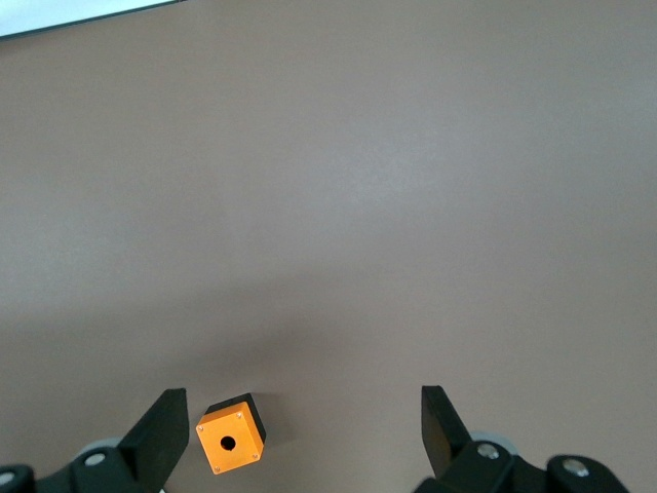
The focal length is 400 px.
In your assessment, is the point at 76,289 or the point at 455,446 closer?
the point at 455,446

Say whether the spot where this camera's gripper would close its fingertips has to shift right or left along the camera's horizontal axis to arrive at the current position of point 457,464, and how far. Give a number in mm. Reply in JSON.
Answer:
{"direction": "right", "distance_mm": 43}

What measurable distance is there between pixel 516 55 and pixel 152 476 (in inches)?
26.00

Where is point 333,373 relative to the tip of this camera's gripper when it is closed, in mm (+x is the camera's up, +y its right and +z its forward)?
(-134, 14, 450)

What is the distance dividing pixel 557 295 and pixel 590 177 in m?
0.184

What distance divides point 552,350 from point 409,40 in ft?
1.693

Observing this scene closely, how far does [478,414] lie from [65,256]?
683 mm

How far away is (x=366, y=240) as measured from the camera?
59.7cm

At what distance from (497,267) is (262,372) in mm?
394

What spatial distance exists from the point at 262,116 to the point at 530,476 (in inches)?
22.23

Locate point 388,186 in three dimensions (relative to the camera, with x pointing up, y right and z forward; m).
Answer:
(0.092, 0.085, 0.591)

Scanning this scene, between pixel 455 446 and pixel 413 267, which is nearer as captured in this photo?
pixel 455 446

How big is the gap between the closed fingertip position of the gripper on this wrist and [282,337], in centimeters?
45.6

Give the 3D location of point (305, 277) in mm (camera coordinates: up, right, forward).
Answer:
(-45, -39, 601)

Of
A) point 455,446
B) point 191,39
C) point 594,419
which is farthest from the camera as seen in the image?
point 594,419

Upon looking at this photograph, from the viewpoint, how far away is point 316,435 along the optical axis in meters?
0.621

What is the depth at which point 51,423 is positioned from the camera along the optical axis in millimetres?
617

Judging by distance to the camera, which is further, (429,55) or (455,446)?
(429,55)

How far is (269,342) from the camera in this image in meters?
0.609

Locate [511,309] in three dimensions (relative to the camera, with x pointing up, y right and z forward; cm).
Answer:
(-9.4, 27.7, 60.6)

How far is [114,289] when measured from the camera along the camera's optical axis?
60.2 cm

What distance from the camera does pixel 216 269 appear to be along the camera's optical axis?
0.600 meters

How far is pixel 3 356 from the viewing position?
0.609m

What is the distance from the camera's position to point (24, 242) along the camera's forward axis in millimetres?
596

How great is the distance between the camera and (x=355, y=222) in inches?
23.43

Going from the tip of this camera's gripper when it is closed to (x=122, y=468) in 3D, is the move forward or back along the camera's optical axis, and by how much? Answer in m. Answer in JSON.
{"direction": "back", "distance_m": 0.064}

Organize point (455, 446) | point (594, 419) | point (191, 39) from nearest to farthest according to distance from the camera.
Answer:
point (455, 446), point (191, 39), point (594, 419)
